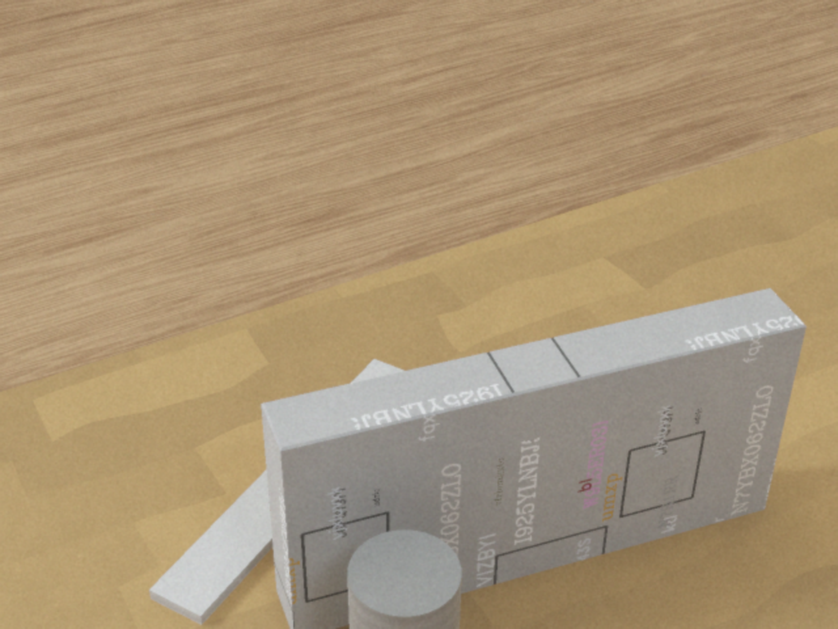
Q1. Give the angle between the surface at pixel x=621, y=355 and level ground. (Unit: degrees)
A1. roughly 0°

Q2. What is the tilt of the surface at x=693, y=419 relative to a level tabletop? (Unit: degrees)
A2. roughly 90°

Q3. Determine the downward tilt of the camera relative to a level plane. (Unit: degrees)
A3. roughly 38°

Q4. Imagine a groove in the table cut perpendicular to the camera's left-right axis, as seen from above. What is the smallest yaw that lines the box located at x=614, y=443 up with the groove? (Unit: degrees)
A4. roughly 70°

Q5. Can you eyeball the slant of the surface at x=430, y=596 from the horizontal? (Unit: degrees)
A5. roughly 0°

